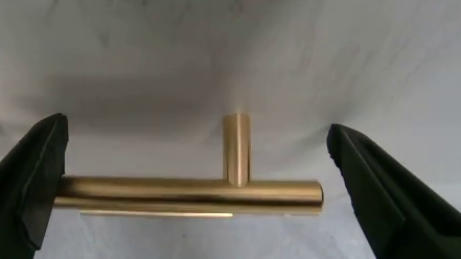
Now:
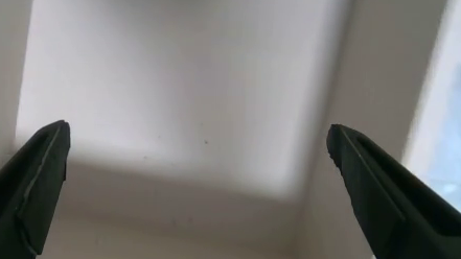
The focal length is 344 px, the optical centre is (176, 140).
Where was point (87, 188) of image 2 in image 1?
out of view
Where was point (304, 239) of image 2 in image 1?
out of view
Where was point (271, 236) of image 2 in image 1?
out of view
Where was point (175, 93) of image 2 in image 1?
out of view
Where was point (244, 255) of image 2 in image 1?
out of view
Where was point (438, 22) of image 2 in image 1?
out of view
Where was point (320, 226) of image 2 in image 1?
out of view
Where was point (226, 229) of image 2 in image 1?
out of view
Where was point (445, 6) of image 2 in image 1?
out of view
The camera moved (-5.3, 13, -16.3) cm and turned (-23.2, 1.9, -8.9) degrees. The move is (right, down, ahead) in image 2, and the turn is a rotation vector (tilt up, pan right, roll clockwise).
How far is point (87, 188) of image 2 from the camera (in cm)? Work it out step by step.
Same point in image 1: out of view, so can't triangulate
Estimated depth ~ 36.4 cm
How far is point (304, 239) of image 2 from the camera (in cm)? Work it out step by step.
Same point in image 1: out of view, so can't triangulate
Estimated depth ~ 35.5 cm
